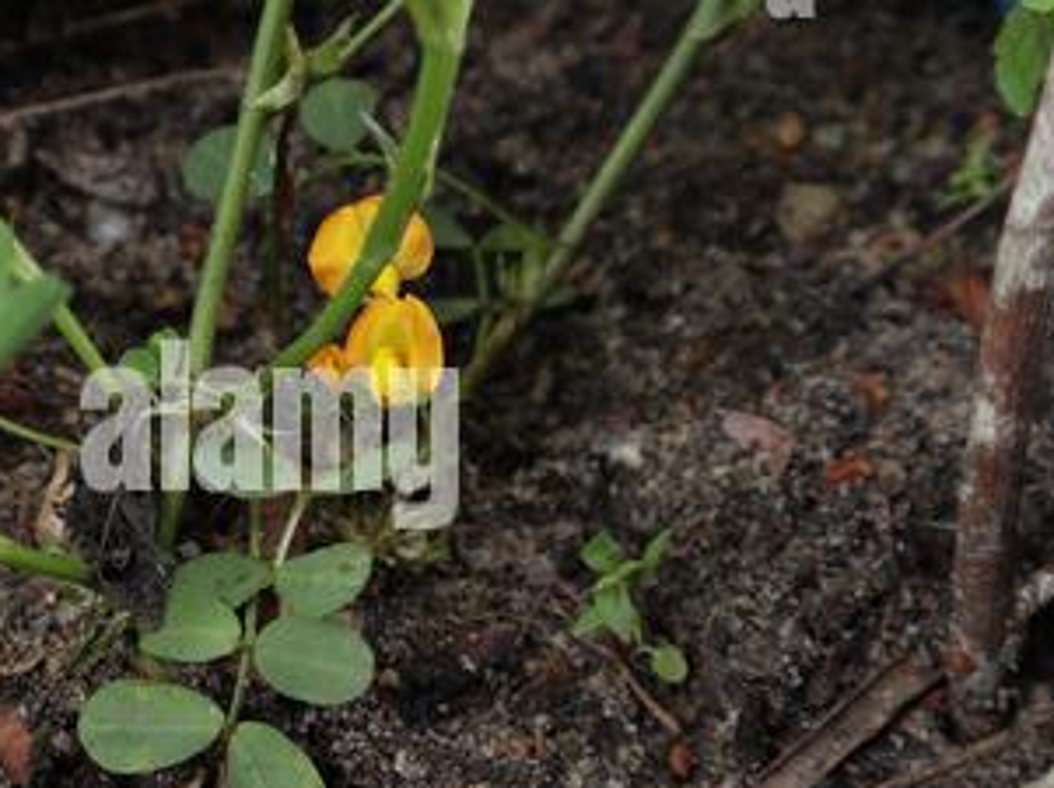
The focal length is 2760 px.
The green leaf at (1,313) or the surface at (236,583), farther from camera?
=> The surface at (236,583).
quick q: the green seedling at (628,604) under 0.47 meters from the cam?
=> No.
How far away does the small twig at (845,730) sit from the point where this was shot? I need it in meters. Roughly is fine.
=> 0.64 meters.
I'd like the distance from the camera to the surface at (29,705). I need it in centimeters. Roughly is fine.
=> 62 centimeters.
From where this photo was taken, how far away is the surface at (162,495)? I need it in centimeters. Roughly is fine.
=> 63 centimeters.
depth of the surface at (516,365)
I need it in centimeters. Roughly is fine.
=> 71 centimeters.
